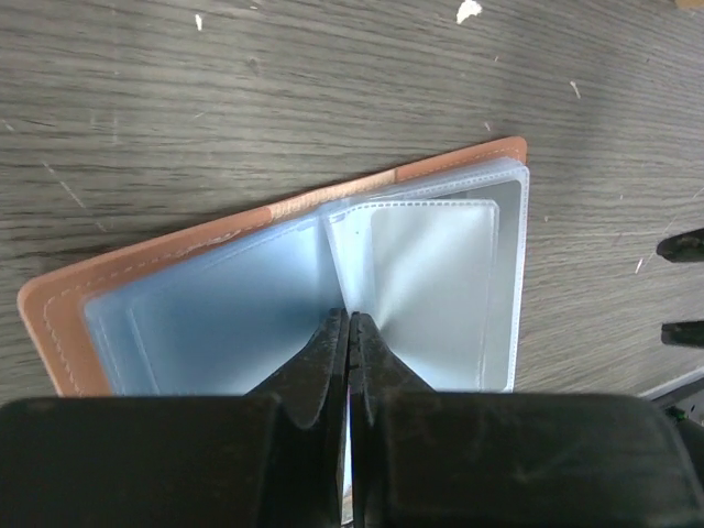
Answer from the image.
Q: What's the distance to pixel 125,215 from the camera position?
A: 11.0 cm
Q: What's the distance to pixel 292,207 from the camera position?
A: 13.1 cm
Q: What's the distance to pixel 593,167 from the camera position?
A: 20.7 cm
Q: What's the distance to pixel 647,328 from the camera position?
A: 29.1 cm
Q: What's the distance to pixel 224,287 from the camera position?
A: 12.4 cm
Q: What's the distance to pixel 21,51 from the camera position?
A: 9.1 cm
